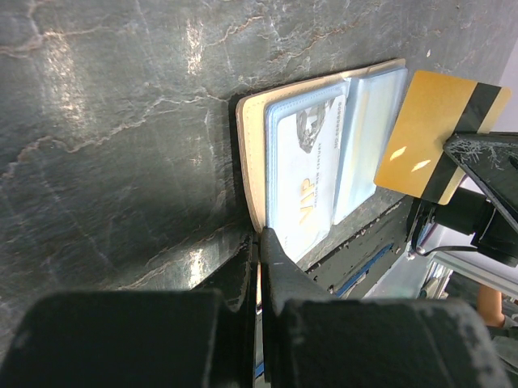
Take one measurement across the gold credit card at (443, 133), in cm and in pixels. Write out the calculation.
Physical size: about 8.2 cm
Opposite edges: (420, 197), (464, 79)
Apparent size = sqrt((464 - 420)^2 + (197 - 79)^2) = 126 px
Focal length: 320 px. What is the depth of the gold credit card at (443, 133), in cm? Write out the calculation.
Distance from the camera = focal length * physical size / apparent size = 320 * 8.2 / 126 = 20.8 cm
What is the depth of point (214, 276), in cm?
9.0
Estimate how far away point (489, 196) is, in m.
0.203
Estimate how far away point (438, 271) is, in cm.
96.8
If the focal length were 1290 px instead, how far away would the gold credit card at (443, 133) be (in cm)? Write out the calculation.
Distance from the camera = focal length * physical size / apparent size = 1290 * 8.2 / 126 = 84.0 cm
